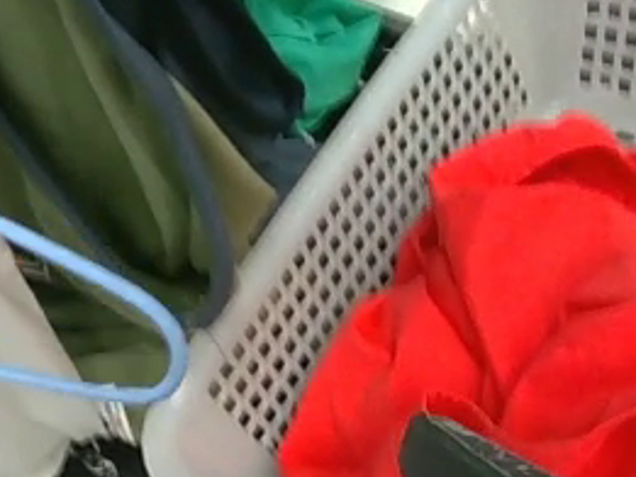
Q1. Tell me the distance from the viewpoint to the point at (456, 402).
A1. 0.409 m

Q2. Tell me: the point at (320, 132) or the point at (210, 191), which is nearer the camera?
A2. the point at (210, 191)

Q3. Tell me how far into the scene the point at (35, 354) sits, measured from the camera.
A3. 0.415 m

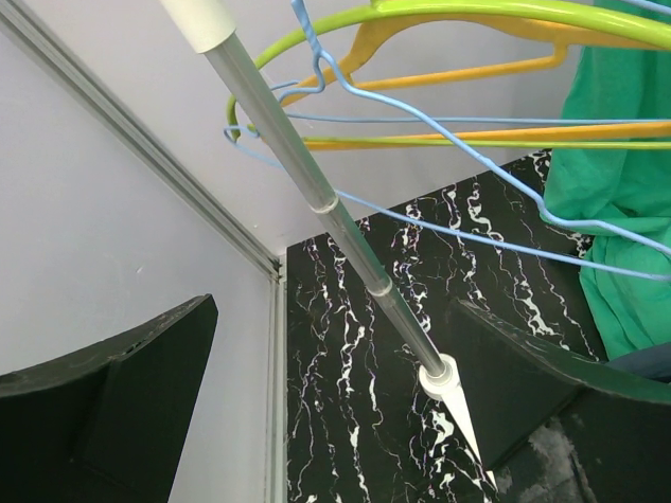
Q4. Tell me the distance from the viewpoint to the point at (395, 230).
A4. 0.763 m

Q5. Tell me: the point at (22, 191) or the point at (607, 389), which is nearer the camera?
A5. the point at (607, 389)

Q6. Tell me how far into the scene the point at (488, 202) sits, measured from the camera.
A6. 0.706 m

